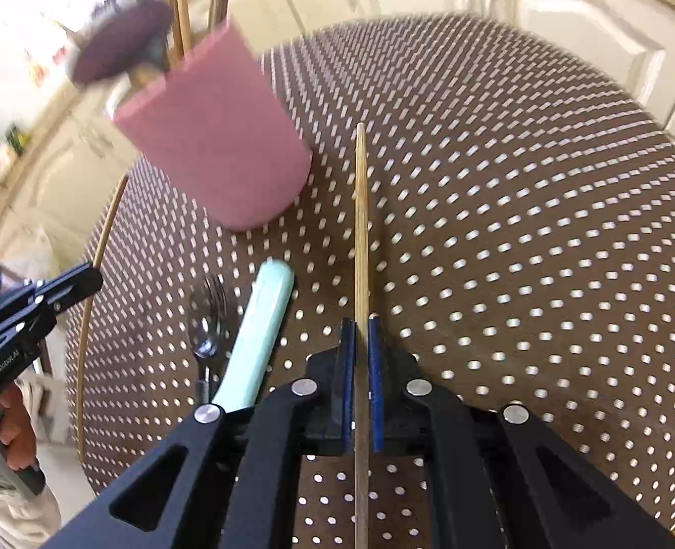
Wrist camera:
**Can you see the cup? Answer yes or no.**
Yes

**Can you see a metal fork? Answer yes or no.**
Yes

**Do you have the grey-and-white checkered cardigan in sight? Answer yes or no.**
No

